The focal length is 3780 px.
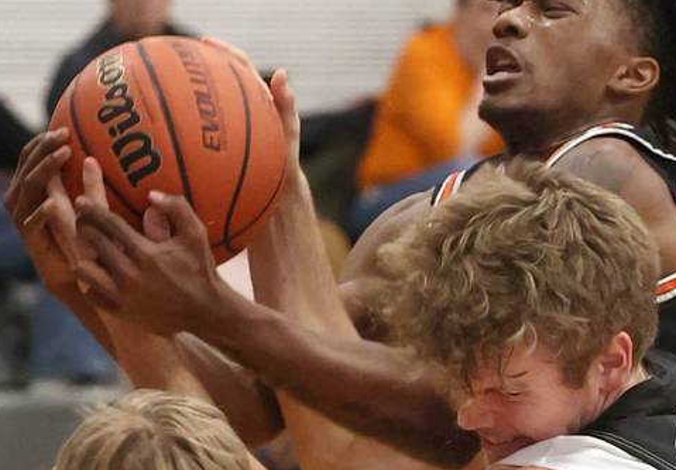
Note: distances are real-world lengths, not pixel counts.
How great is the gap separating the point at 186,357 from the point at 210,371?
0.19 ft

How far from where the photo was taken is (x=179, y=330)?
5226 millimetres

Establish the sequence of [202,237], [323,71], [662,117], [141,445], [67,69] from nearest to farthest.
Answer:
[141,445], [202,237], [662,117], [67,69], [323,71]

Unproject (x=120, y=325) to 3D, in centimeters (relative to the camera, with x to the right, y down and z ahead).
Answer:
(-30, 12, 523)

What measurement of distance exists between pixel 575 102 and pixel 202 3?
29.2 feet

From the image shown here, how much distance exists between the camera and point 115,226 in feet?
16.7

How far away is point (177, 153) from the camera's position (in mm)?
5379

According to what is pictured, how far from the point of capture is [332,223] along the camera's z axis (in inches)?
514

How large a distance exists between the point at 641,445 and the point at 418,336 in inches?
12.9

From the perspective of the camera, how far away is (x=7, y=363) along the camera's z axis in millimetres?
13065

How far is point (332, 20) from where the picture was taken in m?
15.0

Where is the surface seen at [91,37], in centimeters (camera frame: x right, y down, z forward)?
(-83, -67, 1280)

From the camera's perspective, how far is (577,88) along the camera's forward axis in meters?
5.99

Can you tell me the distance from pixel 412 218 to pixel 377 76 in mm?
8753

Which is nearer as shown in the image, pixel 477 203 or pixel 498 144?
pixel 477 203

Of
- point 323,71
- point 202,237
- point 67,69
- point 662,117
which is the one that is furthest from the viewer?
point 323,71

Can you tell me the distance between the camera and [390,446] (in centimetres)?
572

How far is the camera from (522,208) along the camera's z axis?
194 inches

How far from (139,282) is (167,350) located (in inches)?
8.1

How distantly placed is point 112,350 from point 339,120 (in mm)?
8198

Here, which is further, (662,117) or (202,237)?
(662,117)

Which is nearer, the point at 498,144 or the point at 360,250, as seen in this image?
the point at 360,250

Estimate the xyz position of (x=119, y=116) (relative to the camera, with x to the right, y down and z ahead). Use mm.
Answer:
(-311, -168, 5388)
